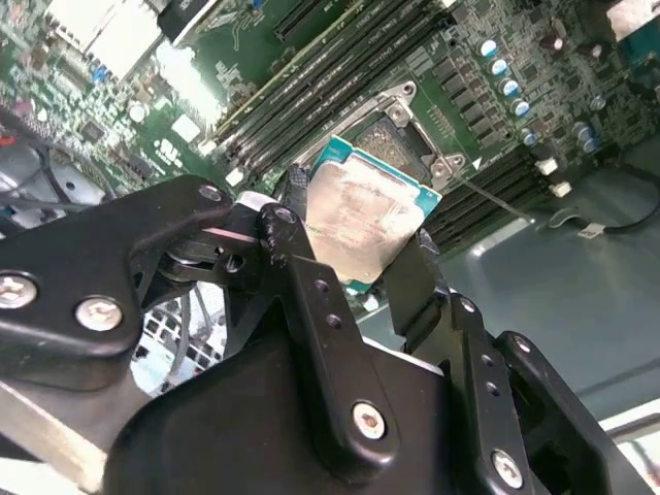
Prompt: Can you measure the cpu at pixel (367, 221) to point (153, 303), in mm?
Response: ~78mm

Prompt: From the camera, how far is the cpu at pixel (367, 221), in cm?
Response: ~14.5cm

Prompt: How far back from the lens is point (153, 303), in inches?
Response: ~3.7in

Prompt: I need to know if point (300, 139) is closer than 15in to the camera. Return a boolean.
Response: True

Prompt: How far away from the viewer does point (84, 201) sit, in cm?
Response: ~28.6cm

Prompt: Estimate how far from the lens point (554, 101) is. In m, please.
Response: ~0.236m

